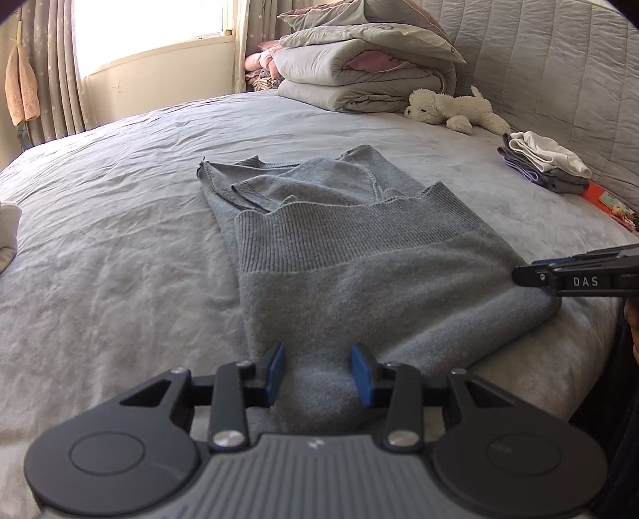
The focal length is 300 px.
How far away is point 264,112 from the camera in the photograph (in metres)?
0.824

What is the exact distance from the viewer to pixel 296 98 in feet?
3.302

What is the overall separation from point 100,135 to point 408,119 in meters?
1.151

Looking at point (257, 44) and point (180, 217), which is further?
point (257, 44)

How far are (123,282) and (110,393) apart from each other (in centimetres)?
10.9

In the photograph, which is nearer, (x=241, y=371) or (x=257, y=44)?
(x=241, y=371)

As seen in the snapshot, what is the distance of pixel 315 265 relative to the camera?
0.199 m

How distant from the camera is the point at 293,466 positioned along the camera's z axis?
0.053 meters

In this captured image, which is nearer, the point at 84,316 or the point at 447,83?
the point at 84,316

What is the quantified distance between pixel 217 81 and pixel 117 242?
2.467 metres

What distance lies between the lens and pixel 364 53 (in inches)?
27.80

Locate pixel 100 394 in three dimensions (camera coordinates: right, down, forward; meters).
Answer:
(-0.131, 0.069, 0.137)

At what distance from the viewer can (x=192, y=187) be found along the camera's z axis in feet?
1.178

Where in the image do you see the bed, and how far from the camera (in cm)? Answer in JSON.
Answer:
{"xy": [120, 259], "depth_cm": 24.0}

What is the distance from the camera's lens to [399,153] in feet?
1.616

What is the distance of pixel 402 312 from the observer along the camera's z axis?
0.176 m

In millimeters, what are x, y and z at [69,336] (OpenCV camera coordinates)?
(-187, 42, 167)

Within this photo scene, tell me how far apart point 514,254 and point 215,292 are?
252 mm
